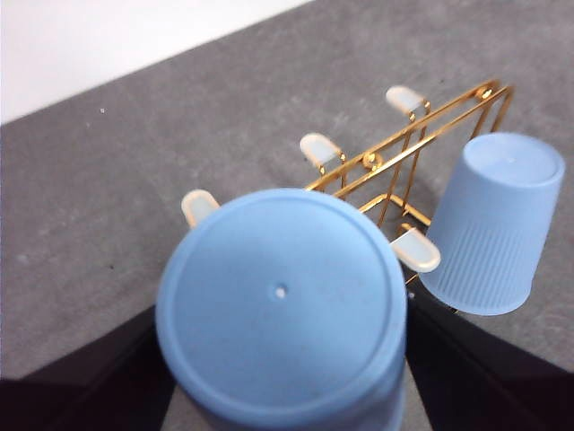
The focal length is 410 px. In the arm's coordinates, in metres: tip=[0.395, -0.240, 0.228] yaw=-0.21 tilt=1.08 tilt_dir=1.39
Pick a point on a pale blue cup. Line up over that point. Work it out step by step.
Pale blue cup: at (489, 228)
Going straight down, the gripper lands at: (293, 298)
Gap right in the picture ≈ 0.116 m
Gap up in the picture ≈ 0.092 m
Picture right, in the arm's axes = (cos(yaw), sin(yaw)) = (cos(-0.21), sin(-0.21)) = (0.978, -0.208)
Picture up, in the arm's axes = (-sin(yaw), cos(yaw)) = (0.208, 0.978)
Move = gap right × picture right + gap up × picture up = 0.116 × (0.978, -0.208) + 0.092 × (0.208, 0.978) = (0.133, 0.066) m
New position = tip + move = (0.395, -0.240) + (0.133, 0.066) = (0.528, -0.174) m
Length of the move = √(0.133² + 0.066²) = 0.148 m
Already lined up (within 0.02 m)? 0.148 ≥ 0.02, so no
